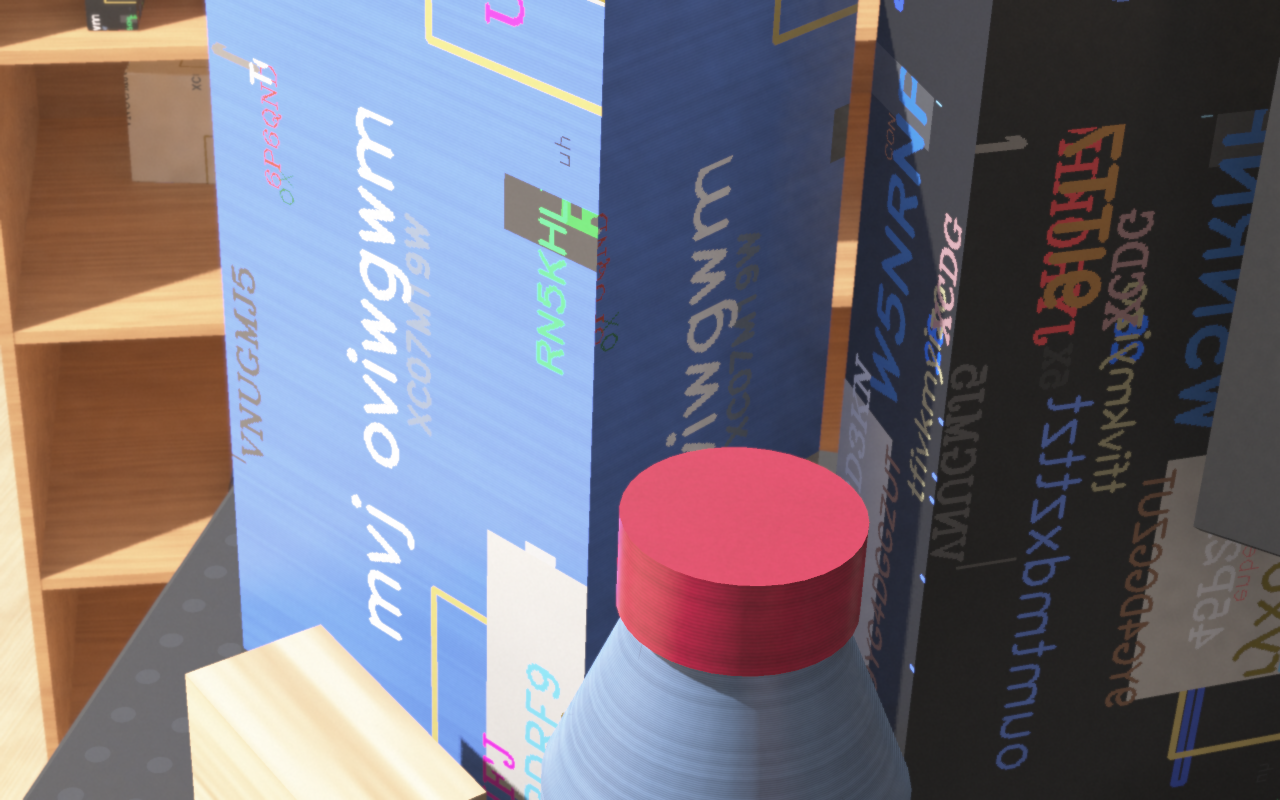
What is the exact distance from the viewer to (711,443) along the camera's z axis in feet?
1.342

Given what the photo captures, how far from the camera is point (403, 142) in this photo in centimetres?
38.9

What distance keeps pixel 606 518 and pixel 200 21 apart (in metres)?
0.991

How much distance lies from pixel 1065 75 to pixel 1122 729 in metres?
0.131

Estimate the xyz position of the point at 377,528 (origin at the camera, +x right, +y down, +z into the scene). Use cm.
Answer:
(-4.7, 2.3, 43.4)

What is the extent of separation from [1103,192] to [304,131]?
5.23 inches

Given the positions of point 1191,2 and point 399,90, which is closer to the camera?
point 1191,2

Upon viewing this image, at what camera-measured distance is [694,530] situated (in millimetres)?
288

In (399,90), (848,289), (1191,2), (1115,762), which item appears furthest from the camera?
(848,289)

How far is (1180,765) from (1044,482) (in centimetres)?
7.6

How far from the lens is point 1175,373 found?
390 mm

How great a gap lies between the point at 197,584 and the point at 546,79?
0.183 meters

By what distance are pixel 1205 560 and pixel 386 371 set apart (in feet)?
0.470

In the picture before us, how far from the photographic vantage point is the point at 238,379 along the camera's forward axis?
448mm

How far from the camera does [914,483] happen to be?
39.4cm

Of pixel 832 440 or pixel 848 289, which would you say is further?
pixel 832 440

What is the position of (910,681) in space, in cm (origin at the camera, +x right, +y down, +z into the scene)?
(4.5, 4.7, 40.7)

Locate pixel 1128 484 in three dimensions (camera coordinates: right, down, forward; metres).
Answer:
(0.080, 0.014, 0.399)

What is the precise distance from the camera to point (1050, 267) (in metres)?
0.371

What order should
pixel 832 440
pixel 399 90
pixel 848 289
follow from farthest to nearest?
pixel 832 440 > pixel 848 289 > pixel 399 90

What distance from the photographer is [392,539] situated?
43.2 centimetres

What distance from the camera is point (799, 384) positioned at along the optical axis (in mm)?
423
